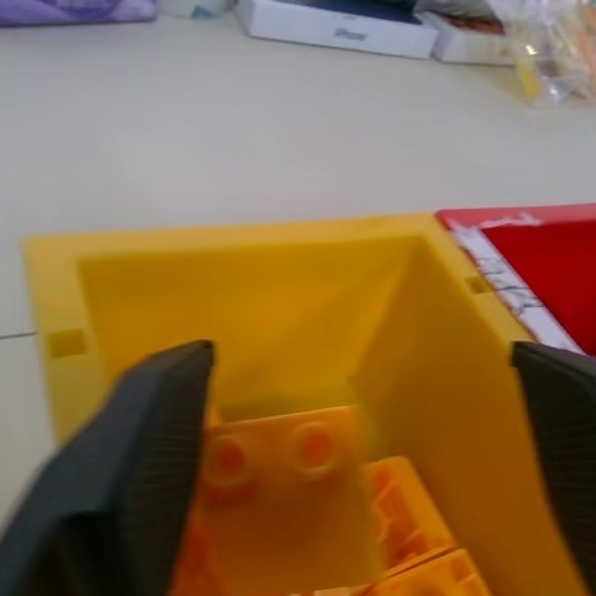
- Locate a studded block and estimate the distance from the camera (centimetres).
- (289,504), 10.6 cm
